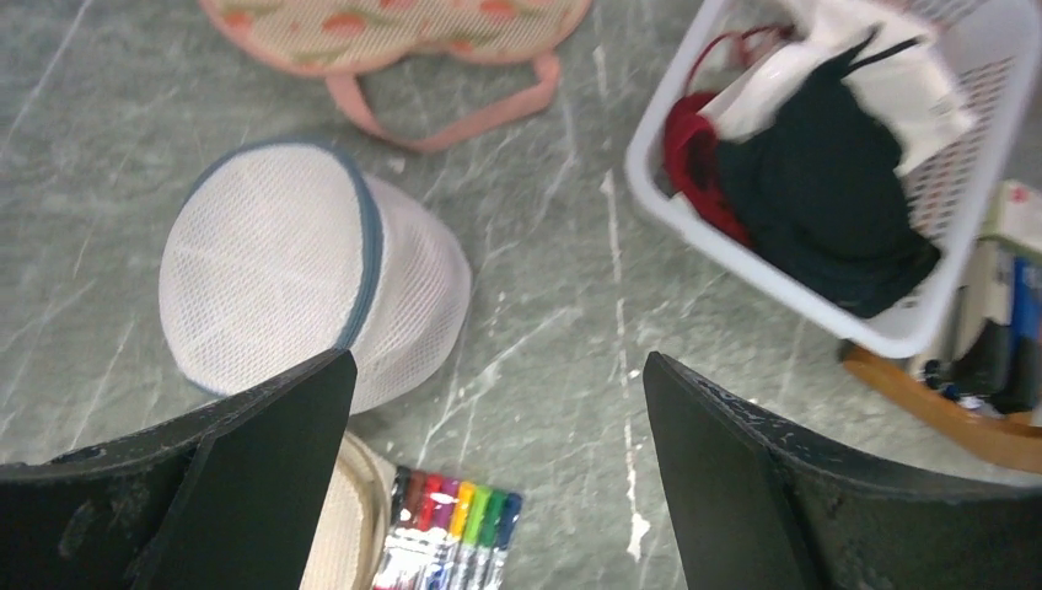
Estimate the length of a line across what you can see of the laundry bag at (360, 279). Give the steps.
Real size ≈ 19.4 cm
Endpoints: (164, 254), (470, 293)
Size in the image = √((470 − 164)² + (293 − 254)²) = 308 px
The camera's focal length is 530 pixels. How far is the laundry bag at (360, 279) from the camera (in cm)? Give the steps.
Distance from the camera = focal length × real size ÷ size in the image = 530 × 19.4 ÷ 308 = 33.4 cm
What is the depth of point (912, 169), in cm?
42.5
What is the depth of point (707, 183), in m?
0.418
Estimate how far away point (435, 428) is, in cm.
41.0
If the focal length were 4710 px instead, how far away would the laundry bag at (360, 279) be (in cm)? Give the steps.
Distance from the camera = focal length × real size ÷ size in the image = 4710 × 19.4 ÷ 308 = 296.7 cm
